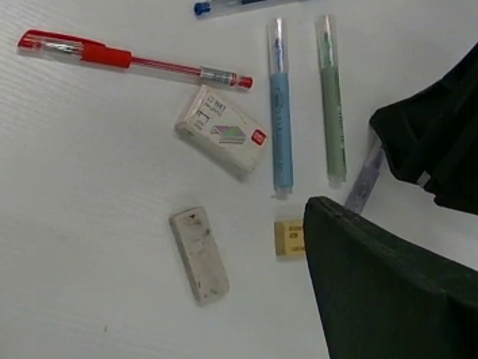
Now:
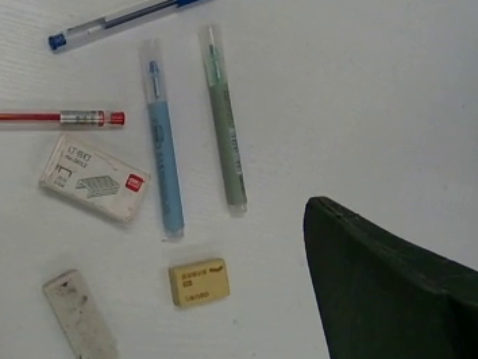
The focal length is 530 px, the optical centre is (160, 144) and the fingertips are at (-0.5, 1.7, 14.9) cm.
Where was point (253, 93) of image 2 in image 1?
[358, 80]
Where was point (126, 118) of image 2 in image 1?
[253, 82]
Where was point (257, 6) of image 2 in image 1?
[366, 6]
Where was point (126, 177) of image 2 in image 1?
[252, 131]
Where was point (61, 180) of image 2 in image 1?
[199, 123]
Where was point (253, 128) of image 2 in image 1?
[355, 110]
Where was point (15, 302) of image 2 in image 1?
[147, 226]
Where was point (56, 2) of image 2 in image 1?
out of view
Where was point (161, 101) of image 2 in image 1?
[283, 73]
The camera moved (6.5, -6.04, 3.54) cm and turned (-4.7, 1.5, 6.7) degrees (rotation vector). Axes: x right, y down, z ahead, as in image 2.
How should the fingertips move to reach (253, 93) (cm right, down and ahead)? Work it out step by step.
Match in image 1: (358, 80)
Lens distortion: small
Without the rotation = (358, 80) rotated by (4.7, -1.5, -6.7) degrees = (334, 14)
Shift in x = 334 - 253 = 81 px
Pixels from centre = 334 - 160 = 174 px
Depth = (focal length * move right - pixels from centre * move ahead) / shift = (530 * 6.5 - 174 * 3.54) / 81 = (3445 - 615.96) / 81 = 2829.04 / 81 = 34.9 cm
Right of the camera = (x - centre x) * depth / focal length = (253 - 160) * 34.9 / 530 = 6.1 cm
Down from the camera = (y - centre y) * depth / focal length = (93 - 144) * 34.9 / 530 = -3.4 cm
Offset = (right, down, depth) - fingertips = (6.1, -3.4, 34.9) - (-0.5, 1.7, 14.9) = (6.6, -5.1, 20.0) cm
If I closed now, would that point be between the fingertips? no
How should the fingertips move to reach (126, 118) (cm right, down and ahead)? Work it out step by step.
Match in image 1: (253, 82)
Lens distortion: small
Without the rotation = (253, 82) rotated by (4.7, -1.5, -6.7) degrees = (229, 28)
Shift in x = 229 - 126 = 103 px
Pixels from centre = 229 - 160 = 69 px
Depth = (focal length * move right - pixels from centre * move ahead) / shift = (530 * 6.5 - 69 * 3.54) / 103 = (3445 - 244.26) / 103 = 3200.74 / 103 = 31.1 cm
Right of the camera = (x - centre x) * depth / focal length = (126 - 160) * 31.1 / 530 = -2.0 cm
Down from the camera = (y - centre y) * depth / focal length = (118 - 144) * 31.1 / 530 = -1.5 cm
Offset = (right, down, depth) - fingertips = (-2.0, -1.5, 31.1) - (-0.5, 1.7, 14.9) = (-1.5, -3.2, 16.2) cm
If I closed now, would that point be between the fingertips? no
